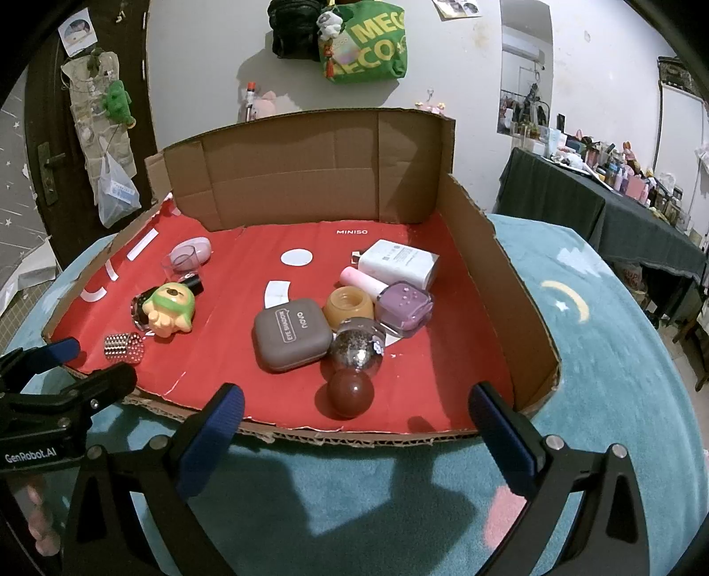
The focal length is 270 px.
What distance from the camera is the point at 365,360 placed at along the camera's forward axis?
0.500ft

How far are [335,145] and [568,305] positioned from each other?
0.988 ft

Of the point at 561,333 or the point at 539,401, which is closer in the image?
the point at 539,401

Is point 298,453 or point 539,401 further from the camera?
point 298,453

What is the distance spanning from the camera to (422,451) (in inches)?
5.23

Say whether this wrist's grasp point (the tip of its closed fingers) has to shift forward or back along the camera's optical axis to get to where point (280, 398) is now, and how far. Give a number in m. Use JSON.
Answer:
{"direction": "forward", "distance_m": 0.027}

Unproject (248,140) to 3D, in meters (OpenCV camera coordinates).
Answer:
(-0.124, -0.195, 0.255)

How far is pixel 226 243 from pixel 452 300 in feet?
0.878

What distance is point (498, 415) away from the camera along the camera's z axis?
79 mm

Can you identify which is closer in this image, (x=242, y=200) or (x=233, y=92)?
(x=242, y=200)

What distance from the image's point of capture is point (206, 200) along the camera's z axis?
0.303m

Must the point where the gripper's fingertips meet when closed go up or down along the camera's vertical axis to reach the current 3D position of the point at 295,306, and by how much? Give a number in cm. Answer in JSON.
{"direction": "up", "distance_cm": 3.7}

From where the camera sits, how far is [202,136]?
0.245 metres

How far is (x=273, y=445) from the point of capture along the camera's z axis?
13.6 cm

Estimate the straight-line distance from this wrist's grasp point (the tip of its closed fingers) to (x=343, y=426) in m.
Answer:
0.034

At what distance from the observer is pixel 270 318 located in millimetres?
179

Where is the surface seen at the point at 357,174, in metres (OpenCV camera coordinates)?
(0.003, -0.152, 0.284)

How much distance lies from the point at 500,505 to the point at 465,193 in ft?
0.733

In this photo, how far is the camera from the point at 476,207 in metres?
0.178

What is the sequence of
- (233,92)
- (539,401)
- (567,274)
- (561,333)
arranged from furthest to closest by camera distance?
1. (233,92)
2. (567,274)
3. (561,333)
4. (539,401)

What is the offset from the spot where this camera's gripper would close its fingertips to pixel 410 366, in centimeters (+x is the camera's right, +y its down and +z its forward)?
(3.5, 0.2, 4.3)

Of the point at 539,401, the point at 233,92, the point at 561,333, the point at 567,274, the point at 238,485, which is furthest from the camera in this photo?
the point at 233,92

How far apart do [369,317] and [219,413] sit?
12.8cm

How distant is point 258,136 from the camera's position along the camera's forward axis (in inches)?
9.90

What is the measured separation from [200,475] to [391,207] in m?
0.310

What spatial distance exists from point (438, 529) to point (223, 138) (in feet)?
1.317

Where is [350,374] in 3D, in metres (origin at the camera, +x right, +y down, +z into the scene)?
(-0.003, 0.036, 0.144)
